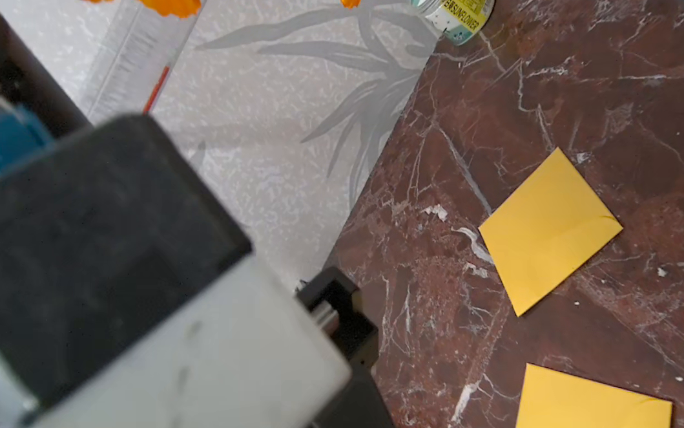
Guess how far the spot at (435, 397) is from the lens. Give it in millimetres. Leave out the unit. -> 422
What's the distance to the spot at (120, 59) from the camera position? Give it in millimetres. Leave out the unit. -> 604
How far away from the viewer does the spot at (536, 62) sit? Give it in millimetres. Leave out the unit. -> 466
Tell me the distance between the spot at (435, 397) and the spot at (84, 339). Give it in millimetres. Leave out the unit. -> 421
Which is closest to the camera between the spot at (444, 328) and the spot at (84, 339)? -> spot at (84, 339)
